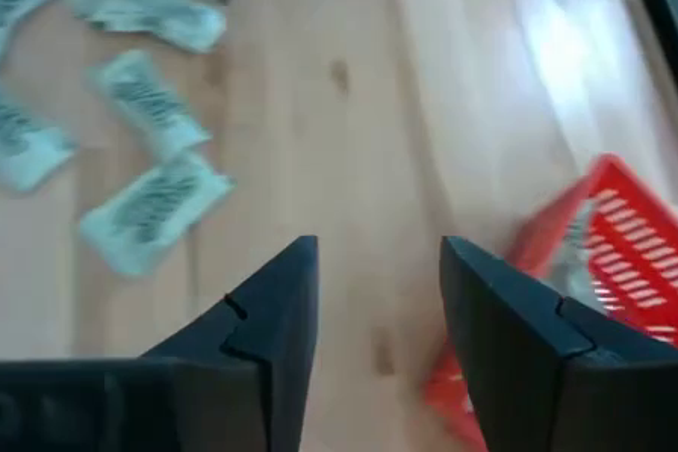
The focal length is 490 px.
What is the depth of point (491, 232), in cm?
26.7
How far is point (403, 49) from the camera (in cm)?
28.9
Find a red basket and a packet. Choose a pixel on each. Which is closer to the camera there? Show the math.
Red basket: at (668, 289), depth ≈ 26.2 cm
Packet: at (136, 226), depth ≈ 20.2 cm
Compare the depths: 20.2 < 26.2
Closer to the camera: packet
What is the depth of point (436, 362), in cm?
23.0
